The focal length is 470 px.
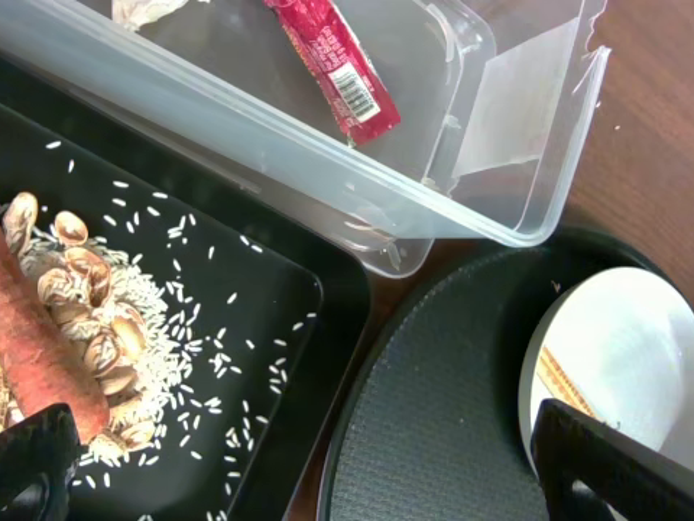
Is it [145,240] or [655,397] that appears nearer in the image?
[145,240]

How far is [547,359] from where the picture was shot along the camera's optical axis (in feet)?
1.113

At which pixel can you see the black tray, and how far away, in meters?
(279,275), 0.261 meters

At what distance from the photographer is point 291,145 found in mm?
177

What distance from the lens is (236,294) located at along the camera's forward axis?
0.817 feet

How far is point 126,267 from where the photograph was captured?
0.733ft

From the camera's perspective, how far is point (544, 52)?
26.1cm

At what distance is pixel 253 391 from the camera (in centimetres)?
25.0

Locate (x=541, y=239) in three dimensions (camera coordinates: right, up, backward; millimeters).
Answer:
(83, 9, -209)

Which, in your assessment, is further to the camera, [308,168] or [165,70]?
[308,168]

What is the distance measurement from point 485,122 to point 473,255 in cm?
8.5

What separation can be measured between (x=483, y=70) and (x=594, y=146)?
0.425 ft

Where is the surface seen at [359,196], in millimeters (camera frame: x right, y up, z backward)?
(5, 30, -222)

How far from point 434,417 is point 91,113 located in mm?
258

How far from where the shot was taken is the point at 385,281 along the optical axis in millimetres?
292

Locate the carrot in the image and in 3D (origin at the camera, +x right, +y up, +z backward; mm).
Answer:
(19, 313), at (-136, -22, -184)

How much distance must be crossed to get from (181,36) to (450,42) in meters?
0.179

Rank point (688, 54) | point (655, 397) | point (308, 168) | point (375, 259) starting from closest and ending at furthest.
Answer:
point (308, 168) < point (375, 259) < point (655, 397) < point (688, 54)

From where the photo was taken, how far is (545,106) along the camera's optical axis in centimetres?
24.4
